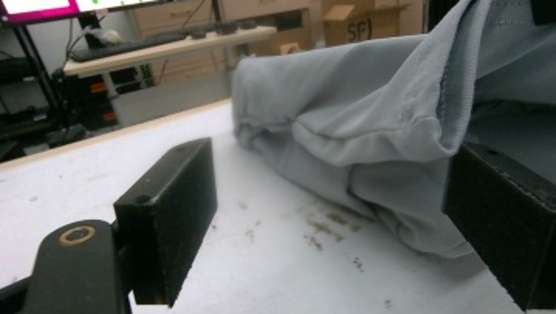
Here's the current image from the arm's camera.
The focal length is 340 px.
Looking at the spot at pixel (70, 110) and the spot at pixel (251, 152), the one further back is the spot at pixel (70, 110).
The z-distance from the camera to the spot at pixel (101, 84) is 2.49 m.
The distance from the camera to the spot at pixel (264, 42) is 2.51 m.
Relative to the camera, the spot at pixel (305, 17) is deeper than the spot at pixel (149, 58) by 1.44 m.
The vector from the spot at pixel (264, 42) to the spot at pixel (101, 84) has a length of 1.22 m.
